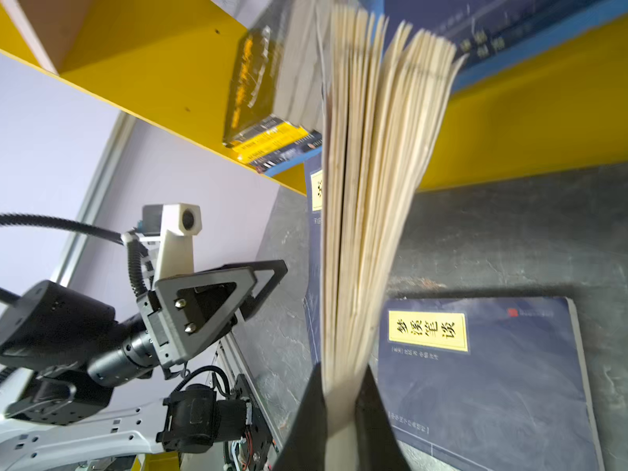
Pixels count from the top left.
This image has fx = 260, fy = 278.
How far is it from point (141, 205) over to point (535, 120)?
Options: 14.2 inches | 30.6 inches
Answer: 30.6 inches
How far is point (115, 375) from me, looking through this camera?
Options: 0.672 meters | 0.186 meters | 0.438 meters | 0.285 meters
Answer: 0.285 meters
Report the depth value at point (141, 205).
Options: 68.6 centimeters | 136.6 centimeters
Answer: 68.6 centimeters
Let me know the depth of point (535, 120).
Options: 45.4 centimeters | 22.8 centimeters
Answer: 22.8 centimeters
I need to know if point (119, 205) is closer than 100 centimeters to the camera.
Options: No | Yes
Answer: Yes
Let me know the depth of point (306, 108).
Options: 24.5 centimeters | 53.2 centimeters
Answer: 24.5 centimeters
